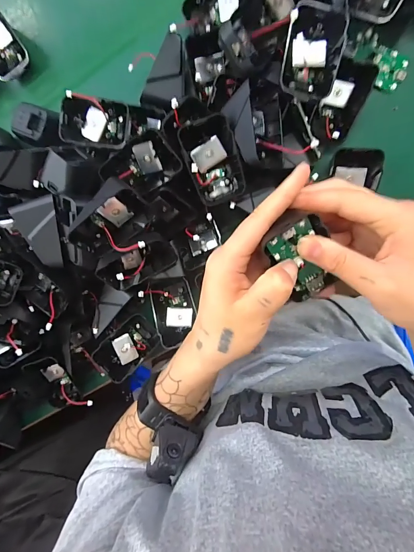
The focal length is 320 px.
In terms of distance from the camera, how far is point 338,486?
0.679ft

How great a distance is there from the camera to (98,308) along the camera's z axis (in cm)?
33.0

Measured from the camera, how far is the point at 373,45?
0.931 feet

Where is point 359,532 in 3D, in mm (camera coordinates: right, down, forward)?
(80, 134, 174)

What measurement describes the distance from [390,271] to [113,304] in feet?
0.81

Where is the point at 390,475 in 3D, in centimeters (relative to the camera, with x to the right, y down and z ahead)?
(11.3, 12.3, 20.4)

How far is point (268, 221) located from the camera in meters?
0.21

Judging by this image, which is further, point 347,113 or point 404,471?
point 347,113

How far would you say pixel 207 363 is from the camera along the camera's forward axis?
240 mm

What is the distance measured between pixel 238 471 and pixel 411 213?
0.20 metres

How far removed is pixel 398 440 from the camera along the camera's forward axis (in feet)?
0.72

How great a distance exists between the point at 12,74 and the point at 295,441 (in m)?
0.45

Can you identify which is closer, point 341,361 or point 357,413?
point 357,413

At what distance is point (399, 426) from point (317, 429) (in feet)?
0.18

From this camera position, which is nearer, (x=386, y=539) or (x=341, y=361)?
(x=386, y=539)

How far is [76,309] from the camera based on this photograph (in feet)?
1.06

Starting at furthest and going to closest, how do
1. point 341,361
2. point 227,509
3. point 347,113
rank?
point 341,361
point 347,113
point 227,509

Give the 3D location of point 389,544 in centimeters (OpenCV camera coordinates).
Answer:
(9.0, 13.2, 16.5)

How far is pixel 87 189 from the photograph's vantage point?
0.975 feet

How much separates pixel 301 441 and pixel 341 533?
6.4cm

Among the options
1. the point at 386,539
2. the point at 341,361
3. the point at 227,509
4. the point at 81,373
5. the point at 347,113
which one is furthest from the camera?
the point at 81,373

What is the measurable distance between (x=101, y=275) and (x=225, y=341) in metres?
0.13

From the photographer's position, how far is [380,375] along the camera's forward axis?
284mm
